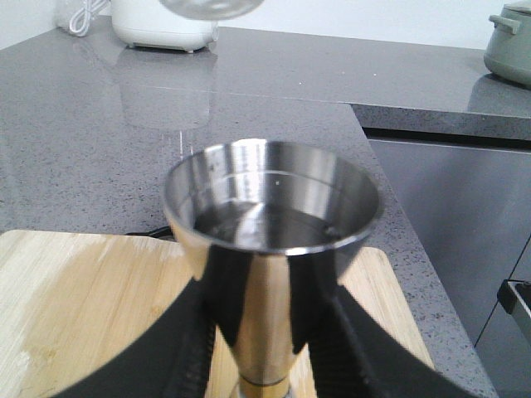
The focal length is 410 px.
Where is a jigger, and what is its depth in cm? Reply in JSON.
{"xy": [271, 217], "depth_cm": 11.4}
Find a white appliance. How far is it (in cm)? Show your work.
Position in the image: (143, 22)
Endpoints: (112, 20), (217, 30)
Span in pixels = sqrt((217 - 112)**2 + (30 - 20)**2) = 105 px
Physical span ~ 21.0 cm
Distance = focal length * physical span / span in pixels = 410 * 21.0 / 105 = 82.0 cm
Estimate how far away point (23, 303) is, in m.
0.238
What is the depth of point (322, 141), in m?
0.529
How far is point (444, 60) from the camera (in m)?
1.056
